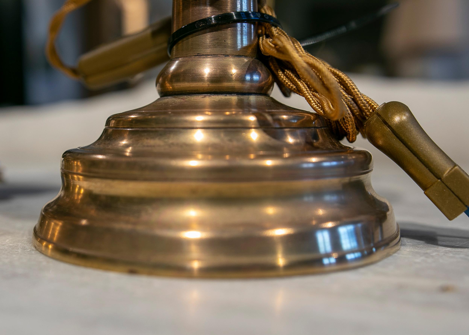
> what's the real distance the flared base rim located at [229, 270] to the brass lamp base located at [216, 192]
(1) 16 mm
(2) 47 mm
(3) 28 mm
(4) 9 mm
3
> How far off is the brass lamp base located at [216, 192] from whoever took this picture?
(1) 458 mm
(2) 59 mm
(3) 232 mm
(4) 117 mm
3
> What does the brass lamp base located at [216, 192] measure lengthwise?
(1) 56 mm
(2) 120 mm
2
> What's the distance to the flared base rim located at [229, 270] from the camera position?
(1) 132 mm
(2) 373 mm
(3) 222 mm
3
